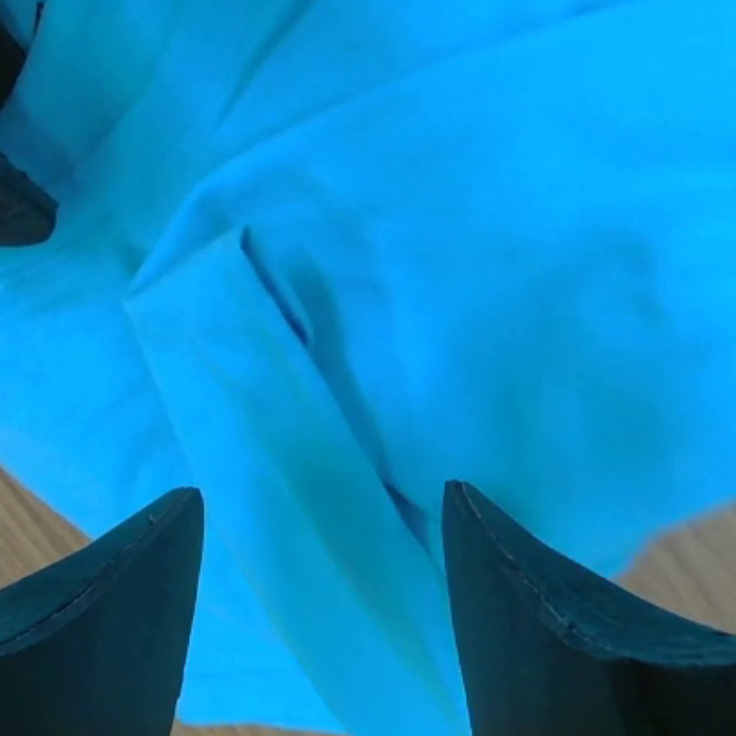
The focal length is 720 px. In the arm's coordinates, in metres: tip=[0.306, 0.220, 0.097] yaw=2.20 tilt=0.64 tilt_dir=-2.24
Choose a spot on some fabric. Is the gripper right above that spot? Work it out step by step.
Fabric: pixel (558, 237)
Going straight down, the gripper lands at: (354, 445)
Offset right in the image ≈ 0.049 m
Offset up in the image ≈ 0.052 m
Image right, in the arm's axes = (cos(yaw), sin(yaw)) = (cos(2.20), sin(2.20)) = (-0.589, 0.808)
Image up, in the arm's axes = (-sin(yaw), cos(yaw)) = (-0.808, -0.589)
Move = offset right × image right + offset up × image up = 0.049 × (-0.589, 0.808) + 0.052 × (-0.808, -0.589) = (-0.071, 0.009) m
Goal = tip + move = (0.306, 0.220) + (-0.071, 0.009) = (0.235, 0.229) m
Length of the move = √((-0.071)² + 0.009²) = 0.072 m
Lined up (within 0.02 m)? 0.072 ≥ 0.02, so no
